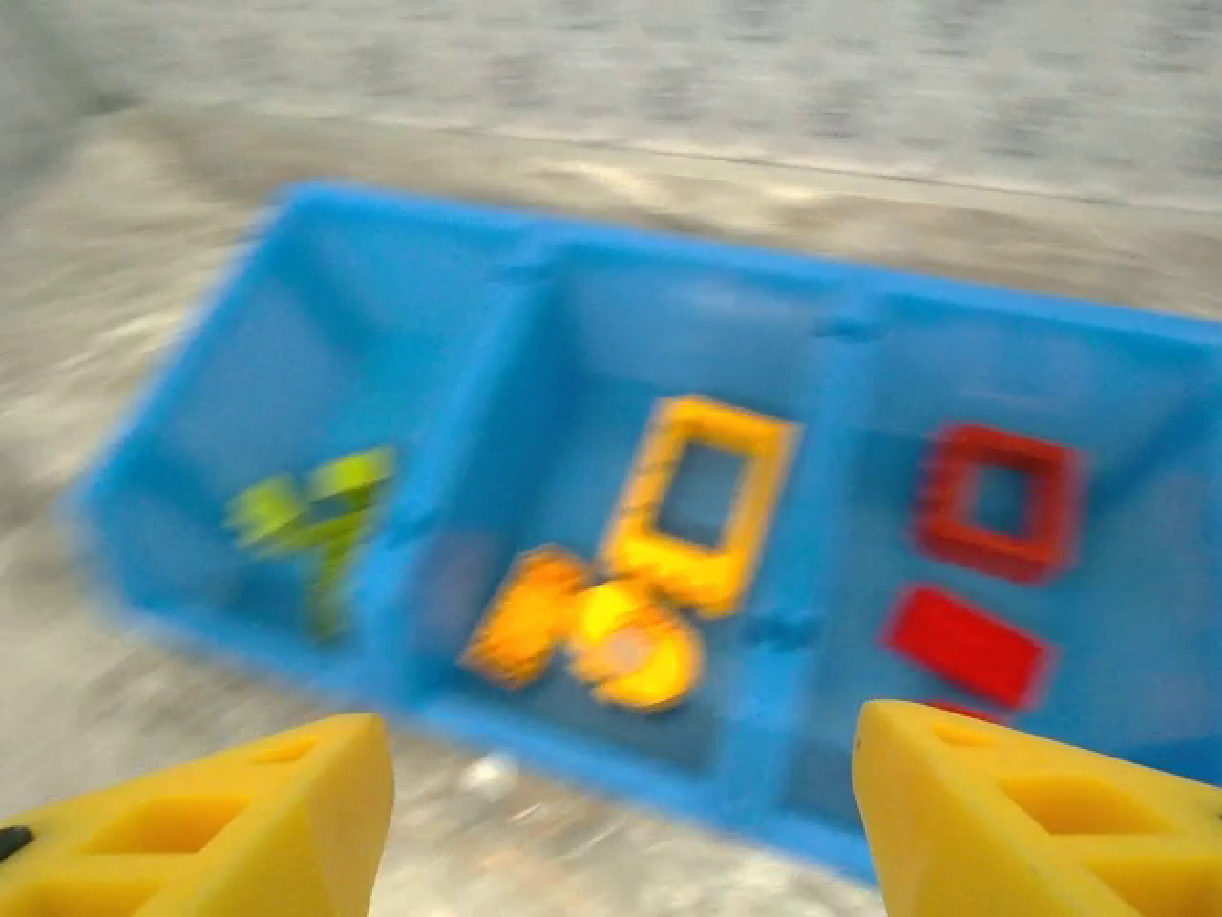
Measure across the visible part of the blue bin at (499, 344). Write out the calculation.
Physical span ~ 24.0 cm
Opposite edges: (625, 792), (715, 244)
Span in pixels = sqrt((715 - 625)**2 + (792 - 244)**2) = 555 px
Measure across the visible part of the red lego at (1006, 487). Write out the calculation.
Physical span ~ 6.9 cm
Opposite edges: (985, 571), (1019, 436)
Span in pixels = sqrt((1019 - 985)**2 + (571 - 436)**2) = 139 px
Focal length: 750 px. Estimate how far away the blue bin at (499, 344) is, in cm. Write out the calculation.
Depth = focal length * physical span / span in pixels = 750 * 24.0 / 555 = 32.4 cm
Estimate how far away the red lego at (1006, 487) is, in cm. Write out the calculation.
Depth = focal length * physical span / span in pixels = 750 * 6.9 / 139 = 37.2 cm
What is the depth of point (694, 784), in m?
0.291
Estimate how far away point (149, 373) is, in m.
0.499
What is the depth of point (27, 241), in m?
0.579
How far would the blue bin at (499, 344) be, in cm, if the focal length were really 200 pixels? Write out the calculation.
Depth = focal length * physical span / span in pixels = 200 * 24.0 / 555 = 8.6 cm
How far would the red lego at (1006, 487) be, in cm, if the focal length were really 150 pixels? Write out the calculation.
Depth = focal length * physical span / span in pixels = 150 * 6.9 / 139 = 7.4 cm
